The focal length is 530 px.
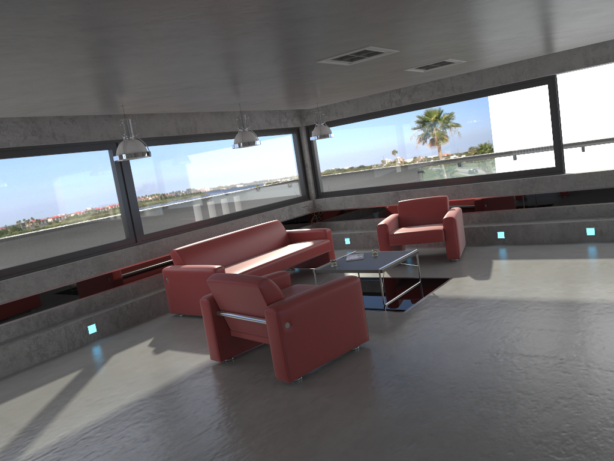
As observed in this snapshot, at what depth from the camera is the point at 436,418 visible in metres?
3.47

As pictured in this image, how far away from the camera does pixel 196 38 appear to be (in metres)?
3.36

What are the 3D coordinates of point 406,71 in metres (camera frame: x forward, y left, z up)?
(6.43, -1.20, 1.92)

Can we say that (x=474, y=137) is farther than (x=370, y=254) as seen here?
Yes

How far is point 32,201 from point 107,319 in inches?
67.3

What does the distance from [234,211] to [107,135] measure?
8.82 feet

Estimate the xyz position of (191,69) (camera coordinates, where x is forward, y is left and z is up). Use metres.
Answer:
(4.32, 0.94, 1.30)

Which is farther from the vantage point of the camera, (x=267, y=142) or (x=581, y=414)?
(x=267, y=142)

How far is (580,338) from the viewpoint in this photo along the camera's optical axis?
437 cm

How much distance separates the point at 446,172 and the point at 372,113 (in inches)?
69.7

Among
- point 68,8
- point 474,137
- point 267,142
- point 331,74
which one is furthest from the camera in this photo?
point 267,142

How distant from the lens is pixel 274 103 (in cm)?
759

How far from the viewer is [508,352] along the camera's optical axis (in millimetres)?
4312

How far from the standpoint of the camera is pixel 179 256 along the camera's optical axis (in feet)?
23.3

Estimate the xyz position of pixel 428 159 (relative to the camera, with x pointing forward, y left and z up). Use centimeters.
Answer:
(946, -216, 125)

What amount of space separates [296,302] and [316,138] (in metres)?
4.48

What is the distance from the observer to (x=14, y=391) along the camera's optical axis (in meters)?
5.21

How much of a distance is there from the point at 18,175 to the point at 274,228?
12.3 feet

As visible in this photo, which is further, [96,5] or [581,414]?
[581,414]

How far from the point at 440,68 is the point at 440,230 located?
2.27 m

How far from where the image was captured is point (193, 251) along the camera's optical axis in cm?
727

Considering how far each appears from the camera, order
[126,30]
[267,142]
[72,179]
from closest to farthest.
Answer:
[126,30]
[72,179]
[267,142]

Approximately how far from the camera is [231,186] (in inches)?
364
